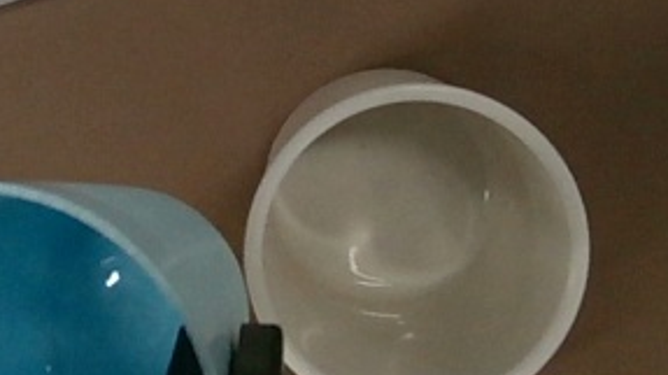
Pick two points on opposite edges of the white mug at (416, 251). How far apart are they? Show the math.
Actual size ≈ 9.1 cm
Edges: (257, 188), (575, 315)
Size in pixels = sqrt((575 - 257)^2 + (315 - 188)^2) = 342 px
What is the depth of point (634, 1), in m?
0.319
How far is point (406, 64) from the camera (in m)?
0.322
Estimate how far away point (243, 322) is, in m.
0.169
